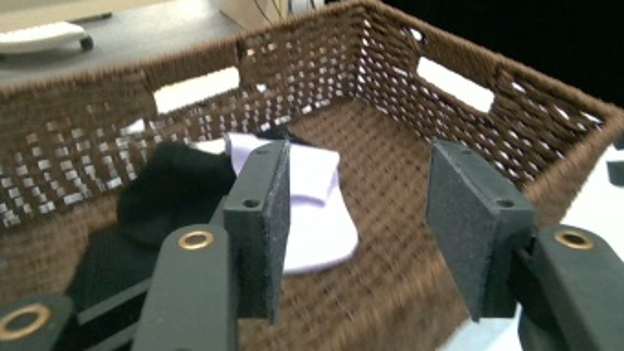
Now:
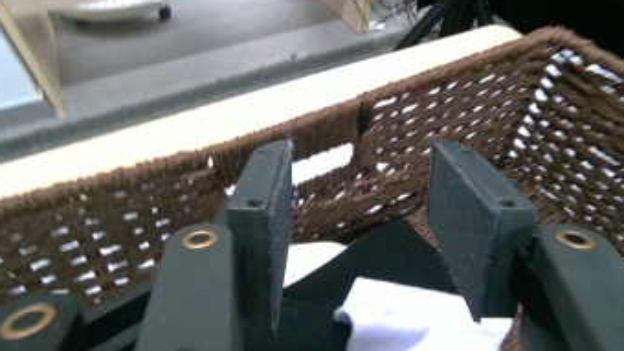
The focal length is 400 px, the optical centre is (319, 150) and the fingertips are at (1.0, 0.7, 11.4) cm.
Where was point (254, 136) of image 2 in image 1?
[168, 54]
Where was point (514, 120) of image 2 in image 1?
[353, 60]
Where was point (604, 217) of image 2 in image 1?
[410, 113]
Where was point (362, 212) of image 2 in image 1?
[250, 119]
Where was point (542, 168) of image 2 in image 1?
[375, 92]
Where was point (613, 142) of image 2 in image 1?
[402, 60]
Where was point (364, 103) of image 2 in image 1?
[239, 38]
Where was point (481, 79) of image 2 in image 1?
[319, 28]
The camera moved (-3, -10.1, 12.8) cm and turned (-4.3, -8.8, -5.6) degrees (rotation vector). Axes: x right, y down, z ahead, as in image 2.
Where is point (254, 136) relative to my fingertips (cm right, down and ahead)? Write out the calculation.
Same point in image 1: (168, 54)
Lens distortion: small
Corrected for the turn = (168, 54) rotated by (4.3, 8.8, 5.6) degrees = (243, 15)
Disparity in y = 15 - 136 = -121 px
Pixels from centre = 15 - 150 = -135 px
Depth = (focal length × move down - pixels from centre × move ahead) / disparity = (400 × (-10.1) - (-135) × 12.8) / (-121) = (-4040 - (-1728)) / (-121) = -2312 / (-121) = 19.1 cm
Right of the camera = (x - centre x) × depth / focal length = (254 - 319) × 19.1 / 400 = -3.1 cm
Down from the camera = (y - centre y) × depth / focal length = (136 - 150) × 19.1 / 400 = -0.7 cm
From the fingertips = (right, down, depth) - fingertips = (-3.1, -0.7, 19.1) - (1.0, 0.7, 11.4) = (-4.1, -1.4, 7.7) cm
Between the fingers? no
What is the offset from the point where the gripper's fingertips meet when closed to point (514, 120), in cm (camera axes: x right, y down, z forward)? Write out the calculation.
Same point in image 1: (353, 60)
Lens distortion: small
Corrected for the turn = (353, 60) rotated by (4.3, 8.8, 5.6) degrees = (428, 32)
Disparity in y = 32 - 120 = -88 px
Pixels from centre = 32 - 150 = -118 px
Depth = (focal length × move down - pixels from centre × move ahead) / disparity = (400 × (-10.1) - (-118) × 12.8) / (-88) = (-4040 - (-1510.4)) / (-88) = -2529.6 / (-88) = 28.7 cm
Right of the camera = (x - centre x) × depth / focal length = (514 - 319) × 28.7 / 400 = 14.0 cm
Down from the camera = (y - centre y) × depth / focal length = (120 - 150) × 28.7 / 400 = -2.2 cm
From the fingertips = (right, down, depth) - fingertips = (14.0, -2.2, 28.7) - (1.0, 0.7, 11.4) = (13.0, -2.9, 17.3) cm
Between the fingers? no
